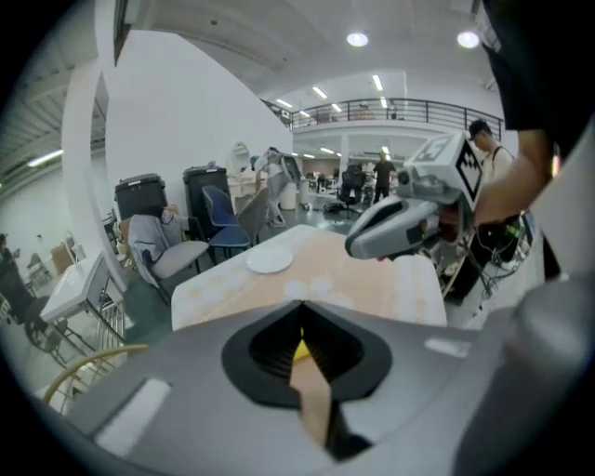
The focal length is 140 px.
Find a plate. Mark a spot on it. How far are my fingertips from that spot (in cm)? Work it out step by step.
Where the fingertips would meet: pixel (307, 297), depth: about 11.0 cm
Plate: pixel (271, 262), depth: about 44.6 cm
Ahead = object depth - fingertip depth = 44.6 - 11.0 = 33.6 cm
Right of the fingertips: about -9.6 cm
Down from the fingertips: about 4.2 cm
Distance = sqrt(ahead^2 + right^2 + down^2) = sqrt(33.6^2 + (-9.6)^2 + 4.2^2) = 35.2 cm
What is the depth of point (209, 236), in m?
1.881
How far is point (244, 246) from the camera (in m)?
1.077
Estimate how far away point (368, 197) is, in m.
4.658
